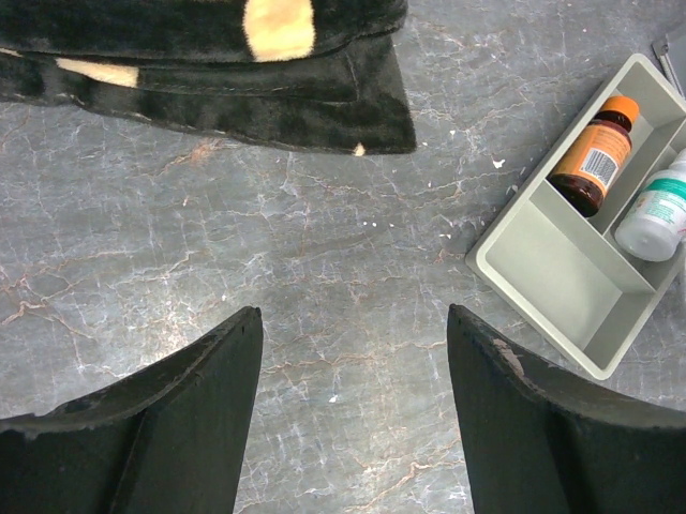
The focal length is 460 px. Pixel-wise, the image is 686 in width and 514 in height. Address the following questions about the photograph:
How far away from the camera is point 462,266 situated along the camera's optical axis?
36.2 centimetres

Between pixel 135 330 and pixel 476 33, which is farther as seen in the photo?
pixel 476 33

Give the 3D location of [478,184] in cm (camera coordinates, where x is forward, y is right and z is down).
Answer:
(37.0, 10.9, -5.8)

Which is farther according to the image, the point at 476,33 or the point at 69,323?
the point at 476,33

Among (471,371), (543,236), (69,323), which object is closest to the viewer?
(471,371)

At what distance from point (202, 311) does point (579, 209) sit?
295 mm

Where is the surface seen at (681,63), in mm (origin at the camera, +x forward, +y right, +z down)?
(398, 300, -172)

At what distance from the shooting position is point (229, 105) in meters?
0.33

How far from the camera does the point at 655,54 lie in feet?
1.35

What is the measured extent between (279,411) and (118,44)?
250 mm

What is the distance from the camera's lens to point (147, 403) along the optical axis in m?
0.08

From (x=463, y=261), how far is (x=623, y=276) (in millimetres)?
135

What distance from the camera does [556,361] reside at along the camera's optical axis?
37.2cm

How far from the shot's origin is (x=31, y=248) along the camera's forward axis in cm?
30.5

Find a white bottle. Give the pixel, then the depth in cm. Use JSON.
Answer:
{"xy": [664, 205], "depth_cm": 35.5}

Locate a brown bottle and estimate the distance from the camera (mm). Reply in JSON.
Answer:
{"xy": [594, 155], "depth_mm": 342}

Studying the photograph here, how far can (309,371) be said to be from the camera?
1.093 feet

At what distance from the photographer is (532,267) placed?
372 millimetres

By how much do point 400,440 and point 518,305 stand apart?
0.435ft
